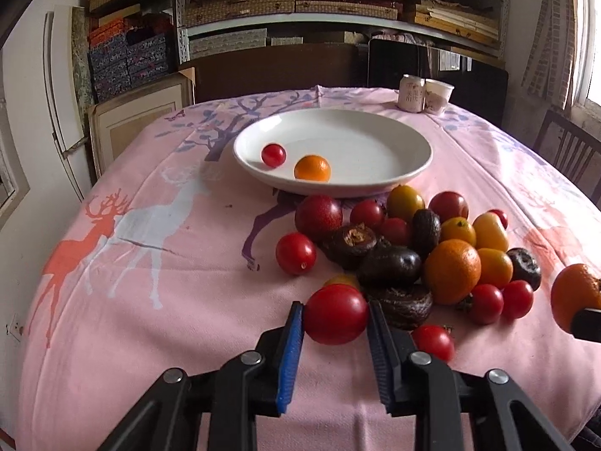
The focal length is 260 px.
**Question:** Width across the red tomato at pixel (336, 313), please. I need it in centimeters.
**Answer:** 2.9 centimeters

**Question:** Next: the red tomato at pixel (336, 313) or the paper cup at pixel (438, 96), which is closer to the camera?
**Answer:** the red tomato

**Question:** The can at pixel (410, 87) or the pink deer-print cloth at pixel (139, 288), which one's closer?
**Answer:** the pink deer-print cloth

